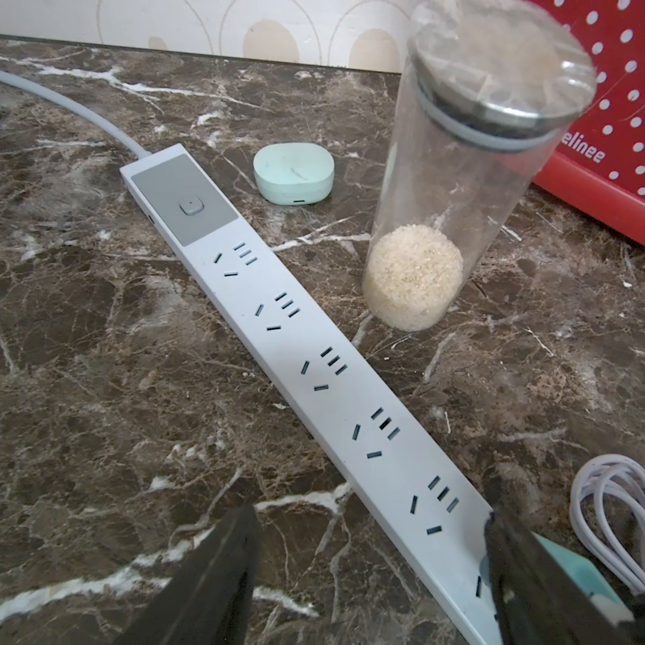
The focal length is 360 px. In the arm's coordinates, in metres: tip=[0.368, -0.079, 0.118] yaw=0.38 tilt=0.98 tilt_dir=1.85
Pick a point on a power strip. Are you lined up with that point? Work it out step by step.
Power strip: at (429, 509)
Where the gripper would land if lowered vertically: (339, 531)
Gap right in the image: about 0.041 m
Gap up in the image: about 0.008 m
Image right, in the arm's axes = (cos(yaw), sin(yaw)) = (cos(0.38), sin(0.38)) = (0.929, 0.371)
Image up, in the arm's axes = (-sin(yaw), cos(yaw)) = (-0.371, 0.929)
Move = gap right * image right + gap up * image up = 0.041 * (0.929, 0.371) + 0.008 * (-0.371, 0.929) = (0.035, 0.023) m
Target = tip + move = (0.368, -0.079) + (0.035, 0.023) = (0.403, -0.056) m
Distance to move = sqrt(0.035^2 + 0.023^2) = 0.042 m
Lined up (within 0.02 m)? 0.042 >= 0.02, so no
